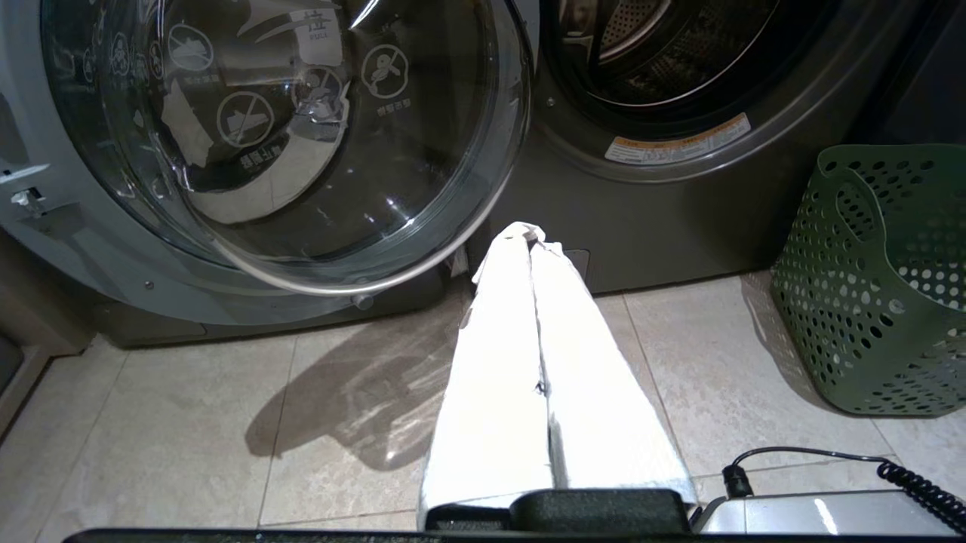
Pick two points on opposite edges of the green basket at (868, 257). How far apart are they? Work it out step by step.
Real span ≈ 46.1 cm
Edge pixels: (868, 145), (868, 414)
Apparent span = 414 - 145 = 269 px
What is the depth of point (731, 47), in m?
0.918
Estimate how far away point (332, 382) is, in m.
0.952
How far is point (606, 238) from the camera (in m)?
0.931
